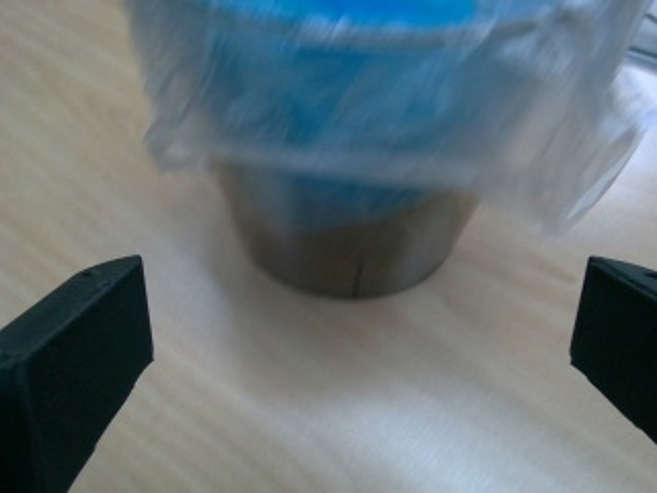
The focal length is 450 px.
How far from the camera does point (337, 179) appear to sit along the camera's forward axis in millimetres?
173

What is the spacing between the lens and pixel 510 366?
0.220m

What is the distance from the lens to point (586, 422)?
0.679ft

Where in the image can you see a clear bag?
[504,155]

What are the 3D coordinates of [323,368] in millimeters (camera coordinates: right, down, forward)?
(-3, 60, 218)

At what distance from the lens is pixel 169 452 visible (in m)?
0.196

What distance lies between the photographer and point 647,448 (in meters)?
0.201

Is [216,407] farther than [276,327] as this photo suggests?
No

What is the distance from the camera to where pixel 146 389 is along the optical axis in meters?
0.211

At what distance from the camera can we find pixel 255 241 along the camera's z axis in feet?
0.767

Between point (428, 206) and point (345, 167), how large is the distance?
0.048 metres

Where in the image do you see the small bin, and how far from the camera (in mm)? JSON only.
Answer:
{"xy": [352, 241], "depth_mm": 203}

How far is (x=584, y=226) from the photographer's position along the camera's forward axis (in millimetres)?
267

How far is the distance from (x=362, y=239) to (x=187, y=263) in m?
0.106

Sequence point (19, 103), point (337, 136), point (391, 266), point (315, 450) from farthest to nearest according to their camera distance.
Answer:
1. point (19, 103)
2. point (391, 266)
3. point (315, 450)
4. point (337, 136)

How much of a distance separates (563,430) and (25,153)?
14.00 inches

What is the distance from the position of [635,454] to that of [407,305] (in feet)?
0.392

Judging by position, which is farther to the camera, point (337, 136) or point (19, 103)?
point (19, 103)

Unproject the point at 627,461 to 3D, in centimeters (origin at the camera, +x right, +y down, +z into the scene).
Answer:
(13.2, 9.5, 19.8)
